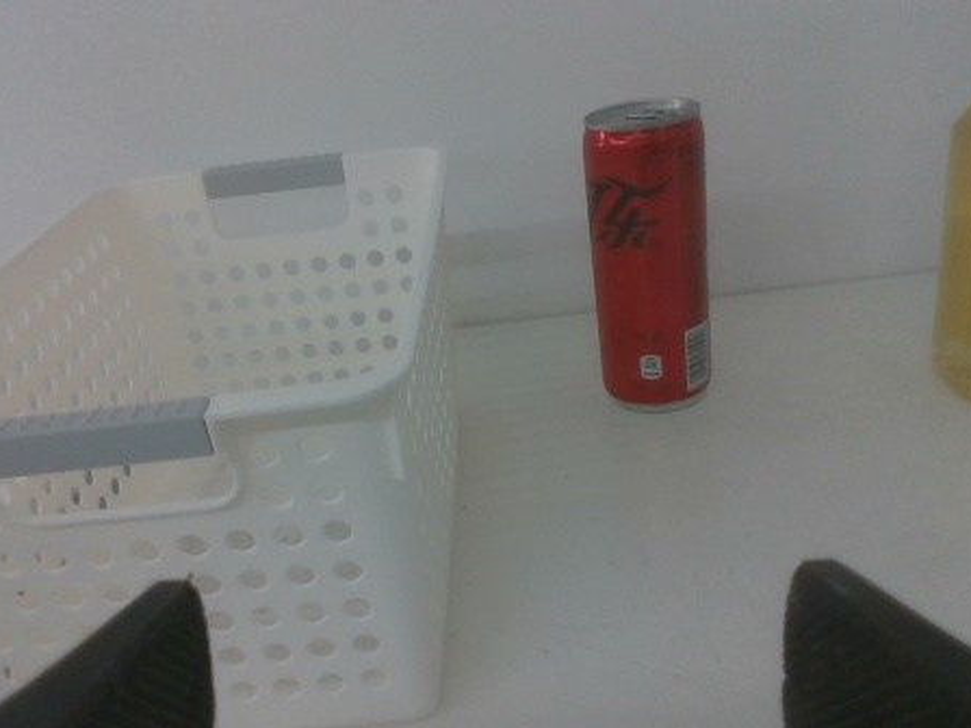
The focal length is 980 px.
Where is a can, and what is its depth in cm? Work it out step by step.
Pixel: (646, 254)
Endpoints: (642, 100), (653, 408)
Size in the image = sqrt((653 - 642)**2 + (408 - 100)**2) = 308 px
Physical size ~ 15.1 cm
Depth = focal length * physical size / size in the image = 980 * 15.1 / 308 = 48.0 cm
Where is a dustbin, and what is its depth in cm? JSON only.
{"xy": [150, 510], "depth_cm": 27.1}
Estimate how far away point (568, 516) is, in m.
0.45
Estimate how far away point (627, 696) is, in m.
0.34
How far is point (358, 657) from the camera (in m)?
0.31
